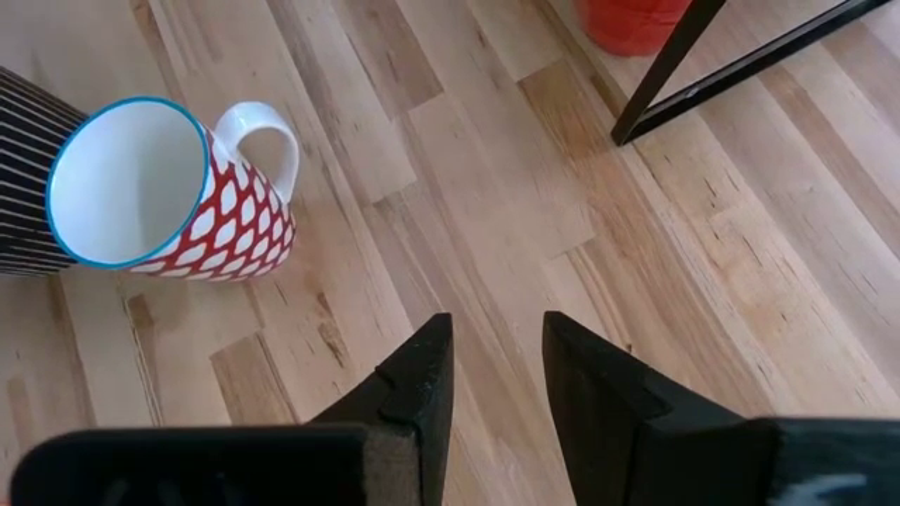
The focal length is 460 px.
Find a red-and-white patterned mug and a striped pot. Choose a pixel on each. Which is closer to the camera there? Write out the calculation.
Red-and-white patterned mug: at (166, 210), depth ≈ 24.9 cm
Striped pot: at (38, 120), depth ≈ 27.6 cm
Depths: 24.9 < 27.6
Answer: red-and-white patterned mug
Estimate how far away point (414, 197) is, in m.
0.303
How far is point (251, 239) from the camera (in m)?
0.248
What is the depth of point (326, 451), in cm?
3.5
